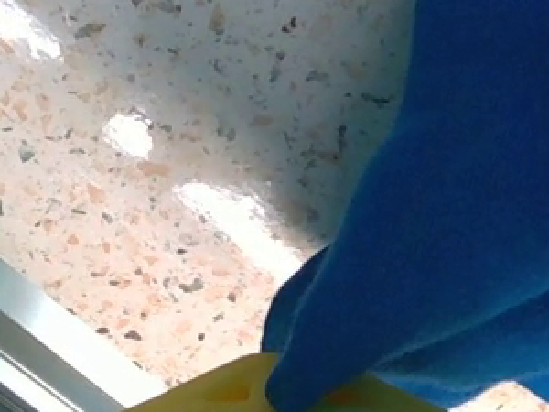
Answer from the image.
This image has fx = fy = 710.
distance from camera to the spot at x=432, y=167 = 11.4 centimeters.
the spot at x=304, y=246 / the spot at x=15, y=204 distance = 5.6 centimeters.
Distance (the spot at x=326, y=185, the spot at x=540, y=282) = 4.1 centimeters.
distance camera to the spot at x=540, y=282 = 11.9 centimeters.
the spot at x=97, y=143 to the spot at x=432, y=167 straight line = 6.0 centimeters.
